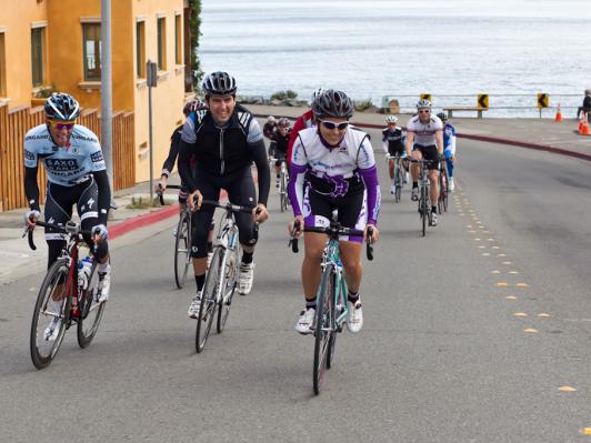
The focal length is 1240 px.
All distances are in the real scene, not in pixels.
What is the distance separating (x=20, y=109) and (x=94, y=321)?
13127mm

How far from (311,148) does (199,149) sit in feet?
5.10

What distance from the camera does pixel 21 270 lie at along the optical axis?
46.7 feet

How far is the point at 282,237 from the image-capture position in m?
18.3

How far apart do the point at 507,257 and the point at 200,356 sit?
763cm

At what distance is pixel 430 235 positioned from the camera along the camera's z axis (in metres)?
18.5

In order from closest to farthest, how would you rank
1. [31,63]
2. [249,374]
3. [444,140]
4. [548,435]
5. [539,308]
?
1. [548,435]
2. [249,374]
3. [539,308]
4. [444,140]
5. [31,63]

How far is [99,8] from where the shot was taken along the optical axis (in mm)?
30896

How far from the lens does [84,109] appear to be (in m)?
29.4

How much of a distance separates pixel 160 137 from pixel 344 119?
2784cm

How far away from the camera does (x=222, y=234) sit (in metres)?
9.98

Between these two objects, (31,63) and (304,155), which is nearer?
(304,155)

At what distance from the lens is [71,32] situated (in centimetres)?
3105

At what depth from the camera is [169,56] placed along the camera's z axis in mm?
37886

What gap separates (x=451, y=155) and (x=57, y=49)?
539 inches

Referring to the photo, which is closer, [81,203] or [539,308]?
[81,203]

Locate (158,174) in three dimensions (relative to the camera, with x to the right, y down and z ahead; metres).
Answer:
(-3.88, -1.32, 34.92)

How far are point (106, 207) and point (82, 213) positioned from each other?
0.76ft

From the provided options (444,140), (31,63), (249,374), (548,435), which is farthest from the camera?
(31,63)

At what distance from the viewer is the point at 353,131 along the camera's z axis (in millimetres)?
8823

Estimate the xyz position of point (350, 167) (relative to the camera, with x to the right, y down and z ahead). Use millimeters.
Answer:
(395, -391, 8885)

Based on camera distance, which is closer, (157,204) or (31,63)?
(157,204)

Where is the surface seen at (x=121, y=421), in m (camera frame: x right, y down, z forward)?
(-1.04, 1.19, 7.38)
